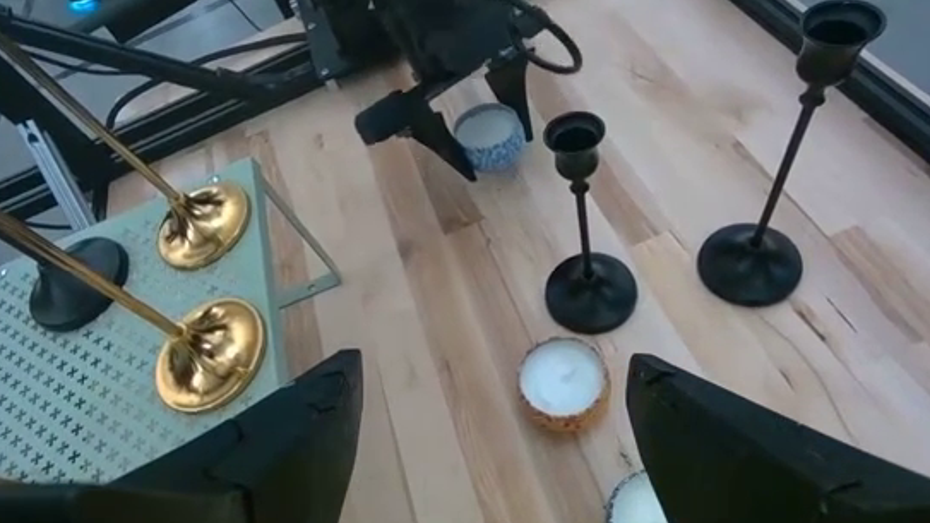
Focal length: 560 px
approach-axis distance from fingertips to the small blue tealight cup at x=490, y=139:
0.405 metres
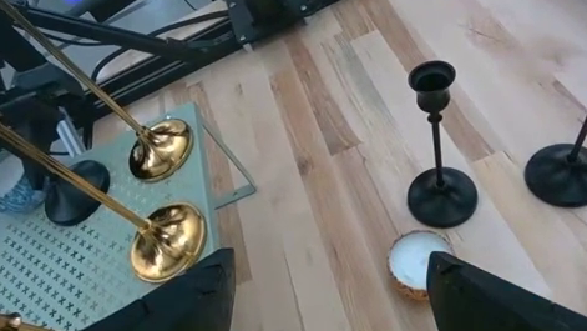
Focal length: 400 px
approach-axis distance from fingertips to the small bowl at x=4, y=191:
0.249 metres
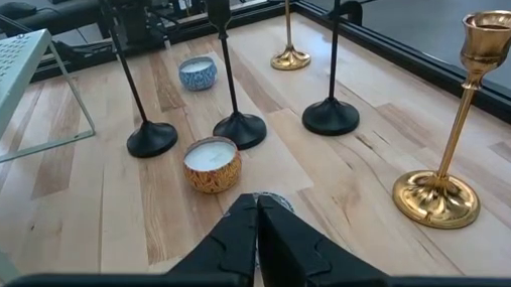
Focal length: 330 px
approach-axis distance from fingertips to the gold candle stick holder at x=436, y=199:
0.145 metres
